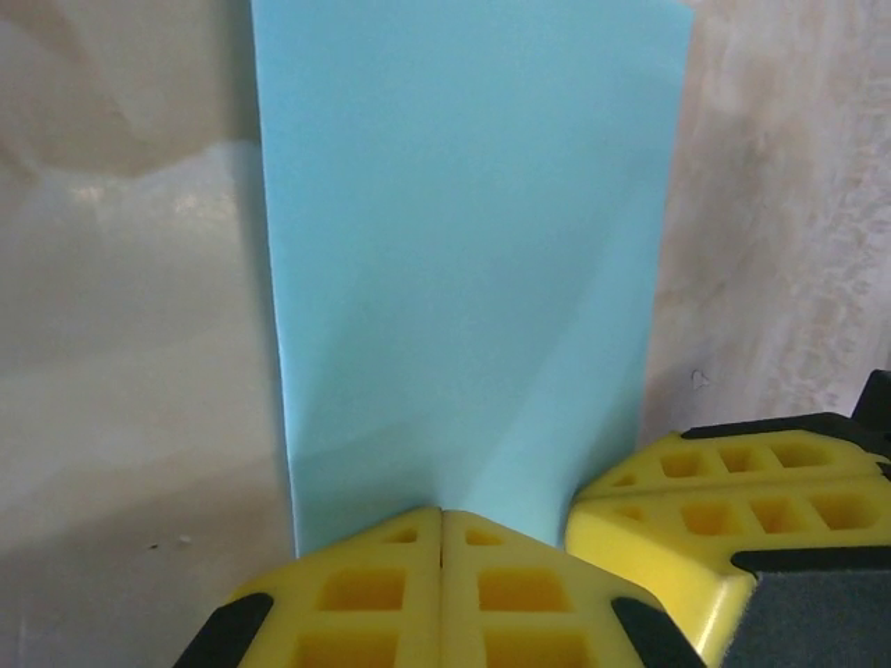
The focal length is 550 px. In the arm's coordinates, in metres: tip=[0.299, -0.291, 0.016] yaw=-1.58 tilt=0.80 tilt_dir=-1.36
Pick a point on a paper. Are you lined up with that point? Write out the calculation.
Paper: pixel (468, 152)
Spot straight below the gripper: (433, 533)
Offset right in the image: about 0.006 m
Offset up in the image: about 0.063 m
Image right, in the arm's axes = (cos(yaw), sin(yaw)) = (cos(-1.58), sin(-1.58)) = (-0.009, -1.000)
Image up, in the arm's axes = (-sin(yaw), cos(yaw)) = (1.000, -0.009)
Move = offset right * image right + offset up * image up = 0.006 * (-0.009, -1.000) + 0.063 * (1.000, -0.009) = (0.063, -0.007) m
Target = tip + move = (0.299, -0.291) + (0.063, -0.007) = (0.362, -0.298) m
Length of the move = sqrt(0.063^2 + (-0.007)^2) = 0.063 m
Lined up (within 0.02 m)? 0.063 >= 0.02, so no
